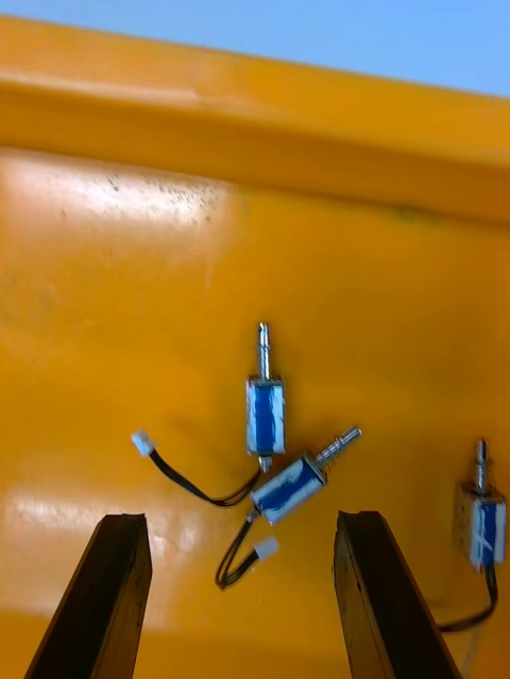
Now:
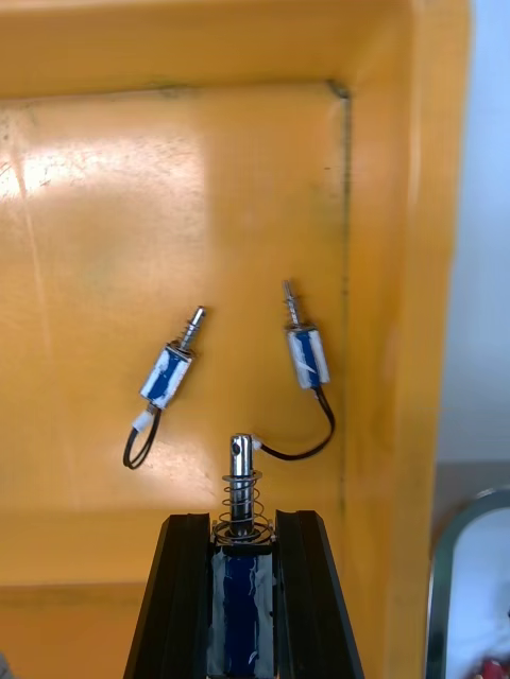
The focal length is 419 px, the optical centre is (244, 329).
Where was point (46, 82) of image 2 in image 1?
[288, 179]
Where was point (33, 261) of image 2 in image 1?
[197, 356]
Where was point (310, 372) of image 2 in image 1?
[485, 547]
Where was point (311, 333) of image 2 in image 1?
[498, 507]
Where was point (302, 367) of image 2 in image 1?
[477, 540]
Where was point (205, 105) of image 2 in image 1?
[441, 235]
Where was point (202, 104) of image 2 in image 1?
[438, 233]
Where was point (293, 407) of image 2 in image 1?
[439, 569]
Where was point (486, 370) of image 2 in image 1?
out of view
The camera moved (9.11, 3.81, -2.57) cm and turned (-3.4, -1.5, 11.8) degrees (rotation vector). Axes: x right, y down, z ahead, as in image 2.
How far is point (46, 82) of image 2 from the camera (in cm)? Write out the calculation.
In image 1: (288, 179)
Lens distortion: small
Without the rotation = (288, 179) rotated by (3.4, 1.5, -11.8) degrees = (265, 143)
Parallax in x = 265 - 46 = 219 px
Pixels from centre = 265 - 244 = 21 px
Depth = (focal length · move right - pixels from centre · move ahead) / parallax = (419 · 9.11 - 21 · (-2.57)) / 219 = (3817.09 - (-53.97)) / 219 = 3871.06 / 219 = 17.7 cm
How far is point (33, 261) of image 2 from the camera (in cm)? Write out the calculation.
In image 1: (197, 356)
Lens distortion: small
Without the rotation = (197, 356) rotated by (3.4, 1.5, -11.8) degrees = (212, 339)
Parallax in x = 212 - 33 = 179 px
Pixels from centre = 212 - 244 = -32 px
Depth = (focal length · move right - pixels from centre · move ahead) / parallax = (419 · 9.11 - (-32) · (-2.57)) / 179 = (3817.09 - 82.24) / 179 = 3734.85 / 179 = 20.9 cm
